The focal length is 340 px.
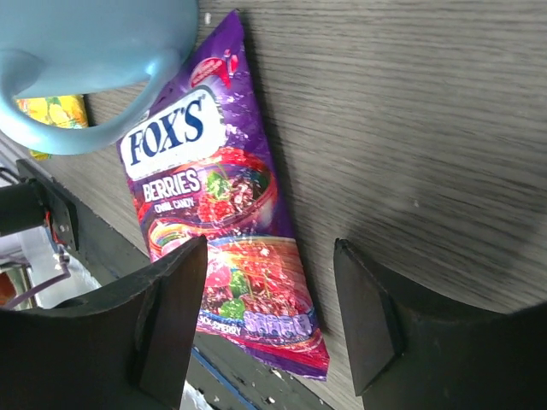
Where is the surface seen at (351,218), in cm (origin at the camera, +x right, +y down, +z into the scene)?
(3.3, 0.6, 14.3)

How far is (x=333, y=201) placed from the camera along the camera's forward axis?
5.77 inches

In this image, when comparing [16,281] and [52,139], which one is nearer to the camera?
[52,139]

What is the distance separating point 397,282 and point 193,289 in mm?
71

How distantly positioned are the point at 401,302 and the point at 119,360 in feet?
0.20

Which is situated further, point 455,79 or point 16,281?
point 16,281

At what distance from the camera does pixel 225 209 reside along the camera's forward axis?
0.534 ft

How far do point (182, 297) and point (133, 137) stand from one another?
12.9cm

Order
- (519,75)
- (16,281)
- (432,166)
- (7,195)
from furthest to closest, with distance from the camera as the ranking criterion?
(16,281) > (7,195) > (432,166) > (519,75)

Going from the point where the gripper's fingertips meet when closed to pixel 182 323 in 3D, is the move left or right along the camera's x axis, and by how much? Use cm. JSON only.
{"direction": "left", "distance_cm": 2.7}

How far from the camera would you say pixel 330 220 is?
15.1cm

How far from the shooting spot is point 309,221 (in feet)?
0.52

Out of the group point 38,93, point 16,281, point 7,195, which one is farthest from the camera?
point 16,281

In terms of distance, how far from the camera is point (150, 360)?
0.08 metres

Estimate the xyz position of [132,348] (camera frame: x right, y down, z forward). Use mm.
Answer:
(-31, 31, 72)

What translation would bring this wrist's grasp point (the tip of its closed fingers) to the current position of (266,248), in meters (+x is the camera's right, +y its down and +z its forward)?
(-0.001, 0.003, 0.009)

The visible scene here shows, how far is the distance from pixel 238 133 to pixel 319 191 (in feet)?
0.15

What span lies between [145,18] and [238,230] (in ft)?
0.34

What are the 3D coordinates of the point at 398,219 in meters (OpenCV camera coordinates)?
(0.048, 0.006, 0.129)

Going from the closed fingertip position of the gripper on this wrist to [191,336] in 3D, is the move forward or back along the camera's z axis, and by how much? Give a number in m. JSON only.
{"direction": "back", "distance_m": 0.028}

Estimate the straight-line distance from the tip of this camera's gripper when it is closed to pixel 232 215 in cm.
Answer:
2.5

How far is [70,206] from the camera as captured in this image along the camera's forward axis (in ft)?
1.29

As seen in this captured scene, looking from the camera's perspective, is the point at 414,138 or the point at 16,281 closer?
the point at 414,138

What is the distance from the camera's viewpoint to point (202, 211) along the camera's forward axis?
0.562ft

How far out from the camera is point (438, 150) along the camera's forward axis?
0.11 meters

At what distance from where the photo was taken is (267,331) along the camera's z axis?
174mm

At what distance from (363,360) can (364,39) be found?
0.348ft
